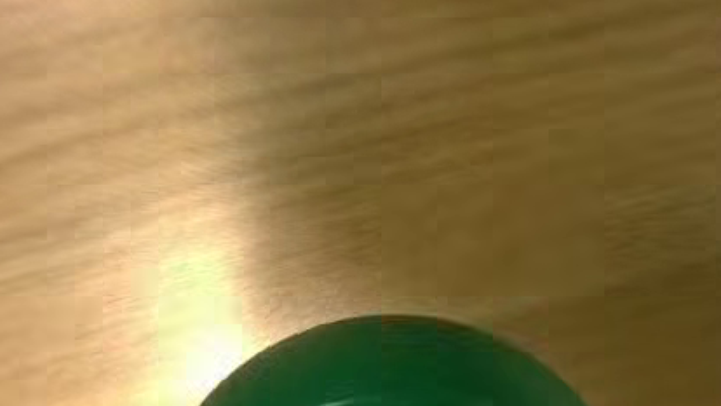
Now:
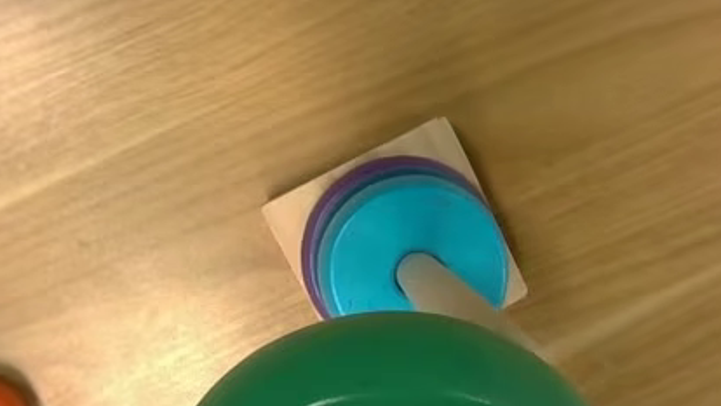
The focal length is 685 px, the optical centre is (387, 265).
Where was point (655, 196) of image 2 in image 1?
out of view
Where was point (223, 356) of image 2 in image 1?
out of view
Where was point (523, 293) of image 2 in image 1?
out of view
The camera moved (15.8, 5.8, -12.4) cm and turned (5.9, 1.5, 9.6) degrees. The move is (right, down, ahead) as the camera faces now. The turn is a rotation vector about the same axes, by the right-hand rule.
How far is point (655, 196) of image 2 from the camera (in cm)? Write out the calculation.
Match in image 1: out of view, so can't triangulate
Depth by eye ≈ 30.7 cm
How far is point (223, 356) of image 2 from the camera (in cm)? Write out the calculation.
Match in image 1: out of view, so can't triangulate
Depth by eye ≈ 29.8 cm
